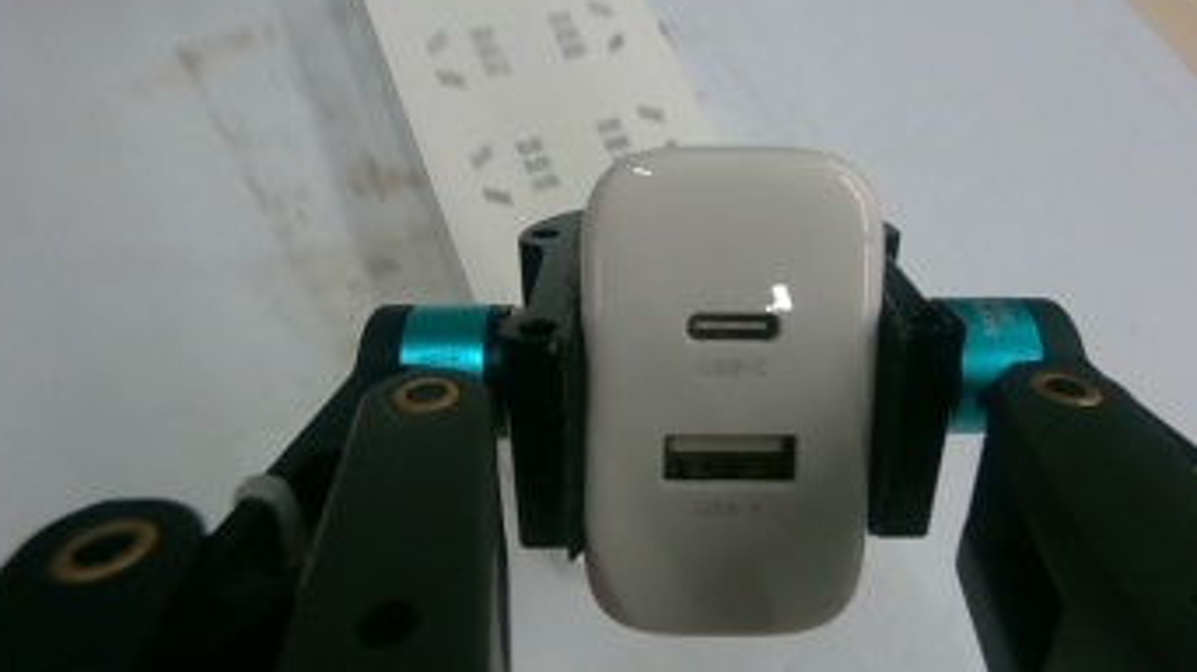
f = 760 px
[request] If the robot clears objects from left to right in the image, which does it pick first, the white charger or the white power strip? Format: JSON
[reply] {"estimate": "the white power strip"}
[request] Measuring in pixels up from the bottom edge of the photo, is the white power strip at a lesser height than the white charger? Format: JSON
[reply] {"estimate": "no"}
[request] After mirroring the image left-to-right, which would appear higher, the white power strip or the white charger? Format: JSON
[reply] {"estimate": "the white power strip"}
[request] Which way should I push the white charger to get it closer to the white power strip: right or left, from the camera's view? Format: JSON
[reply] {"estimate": "left"}
